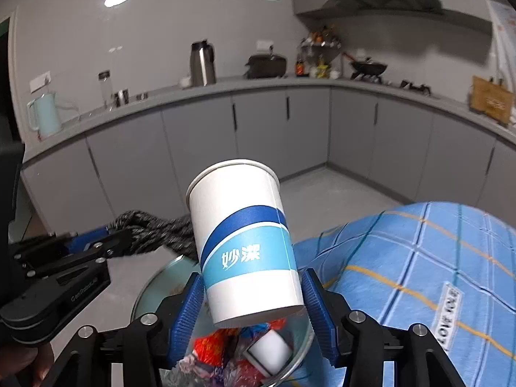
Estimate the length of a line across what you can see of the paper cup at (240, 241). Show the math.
Physical size ≈ 4.8 cm
Opposite edges: (197, 251), (288, 232)
Size in pixels = √((288 − 197)² + (251 − 232)²) = 93 px
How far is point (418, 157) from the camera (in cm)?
108.2
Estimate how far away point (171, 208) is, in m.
1.239
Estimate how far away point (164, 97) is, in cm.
89.3
